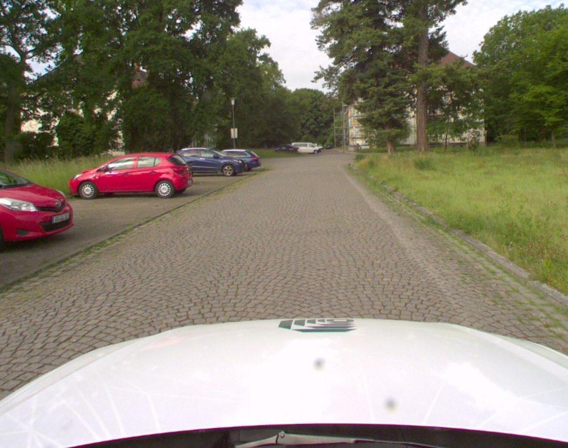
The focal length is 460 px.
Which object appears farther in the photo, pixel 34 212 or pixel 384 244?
pixel 34 212

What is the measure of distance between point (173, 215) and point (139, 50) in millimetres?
33918

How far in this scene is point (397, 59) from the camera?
3539cm

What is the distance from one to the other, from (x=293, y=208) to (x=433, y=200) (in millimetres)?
3161

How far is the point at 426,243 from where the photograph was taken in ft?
22.1

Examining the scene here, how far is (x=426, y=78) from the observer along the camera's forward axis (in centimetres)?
3208

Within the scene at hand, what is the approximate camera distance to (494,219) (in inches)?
280

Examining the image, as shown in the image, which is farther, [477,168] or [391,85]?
[391,85]

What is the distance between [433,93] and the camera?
31926mm

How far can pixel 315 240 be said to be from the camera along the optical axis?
281 inches

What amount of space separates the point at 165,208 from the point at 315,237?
247 inches

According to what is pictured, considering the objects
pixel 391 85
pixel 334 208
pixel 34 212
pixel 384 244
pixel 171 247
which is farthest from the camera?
pixel 391 85

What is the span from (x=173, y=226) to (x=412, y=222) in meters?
4.69

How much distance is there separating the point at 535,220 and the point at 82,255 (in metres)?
6.81

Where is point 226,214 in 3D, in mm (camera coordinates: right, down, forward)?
(-1243, -236, 10426)

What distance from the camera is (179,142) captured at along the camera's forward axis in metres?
63.1

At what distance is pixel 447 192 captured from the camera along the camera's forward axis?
36.2 ft

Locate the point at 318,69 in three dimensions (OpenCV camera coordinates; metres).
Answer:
(3.18, -13.79, 40.12)

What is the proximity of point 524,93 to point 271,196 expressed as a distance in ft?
138

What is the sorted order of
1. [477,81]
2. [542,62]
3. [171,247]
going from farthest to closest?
[542,62] → [477,81] → [171,247]

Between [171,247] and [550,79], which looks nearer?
[171,247]

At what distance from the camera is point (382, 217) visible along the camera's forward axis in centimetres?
919

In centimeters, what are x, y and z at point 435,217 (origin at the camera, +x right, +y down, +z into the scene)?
(295, -13, 883)
